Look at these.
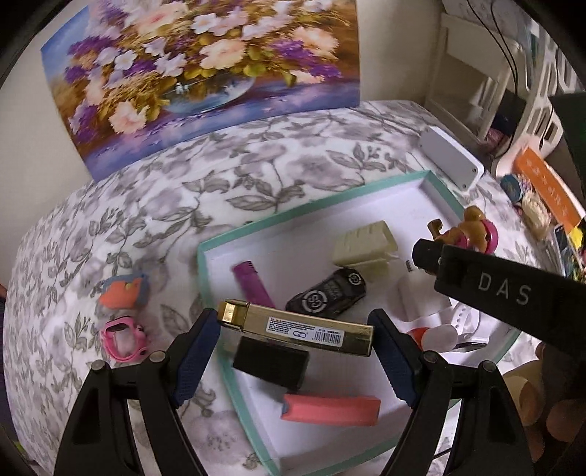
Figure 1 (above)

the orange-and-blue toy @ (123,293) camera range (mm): 194
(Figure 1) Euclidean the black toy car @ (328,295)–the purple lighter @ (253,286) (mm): 69
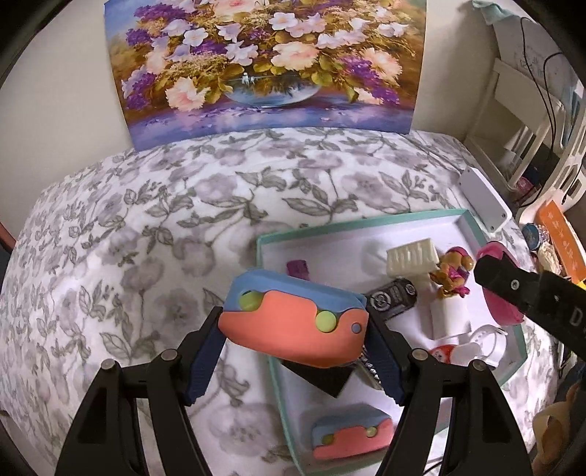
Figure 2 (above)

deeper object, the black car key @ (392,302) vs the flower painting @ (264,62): flower painting
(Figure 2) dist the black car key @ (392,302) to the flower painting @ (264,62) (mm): 396
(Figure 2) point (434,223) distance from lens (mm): 257
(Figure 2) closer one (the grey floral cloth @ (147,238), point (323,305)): point (323,305)
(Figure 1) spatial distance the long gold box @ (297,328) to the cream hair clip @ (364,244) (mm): 105
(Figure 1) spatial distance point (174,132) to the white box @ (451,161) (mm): 468
